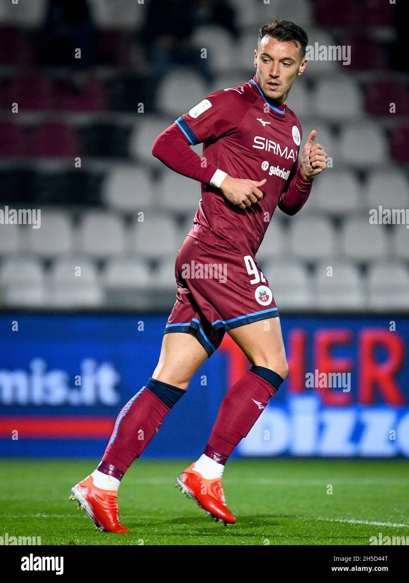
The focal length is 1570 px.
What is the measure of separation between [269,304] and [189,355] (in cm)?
38

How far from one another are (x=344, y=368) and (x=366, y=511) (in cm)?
446

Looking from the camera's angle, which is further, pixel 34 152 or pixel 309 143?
pixel 34 152

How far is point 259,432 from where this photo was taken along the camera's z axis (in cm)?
1132

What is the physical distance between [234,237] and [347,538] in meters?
1.23

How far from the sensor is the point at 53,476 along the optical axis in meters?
9.80

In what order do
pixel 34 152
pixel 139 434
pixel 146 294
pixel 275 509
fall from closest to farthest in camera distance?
pixel 139 434 < pixel 275 509 < pixel 146 294 < pixel 34 152

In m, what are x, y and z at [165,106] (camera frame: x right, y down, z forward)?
(-0.41, -1.97, 16.67)

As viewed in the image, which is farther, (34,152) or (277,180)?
(34,152)

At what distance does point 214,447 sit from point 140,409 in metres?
0.31

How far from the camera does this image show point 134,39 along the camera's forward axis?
676 inches

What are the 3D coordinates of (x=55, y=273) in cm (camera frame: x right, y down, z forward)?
(-136, -17, 1431)

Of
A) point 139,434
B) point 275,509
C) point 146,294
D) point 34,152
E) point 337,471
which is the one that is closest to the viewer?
point 139,434

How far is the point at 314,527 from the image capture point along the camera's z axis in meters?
5.97

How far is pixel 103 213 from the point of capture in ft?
50.2

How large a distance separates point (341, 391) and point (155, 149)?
19.1 feet

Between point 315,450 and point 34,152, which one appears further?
point 34,152

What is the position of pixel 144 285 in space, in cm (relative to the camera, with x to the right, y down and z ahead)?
(-53, -5, 1397)

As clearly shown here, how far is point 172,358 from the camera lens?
5926 mm

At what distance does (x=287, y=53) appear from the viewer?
589 cm

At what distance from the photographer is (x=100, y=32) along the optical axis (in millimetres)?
17219

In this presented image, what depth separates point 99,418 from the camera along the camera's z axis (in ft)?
37.3

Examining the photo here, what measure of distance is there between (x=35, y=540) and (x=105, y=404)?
6.16 m
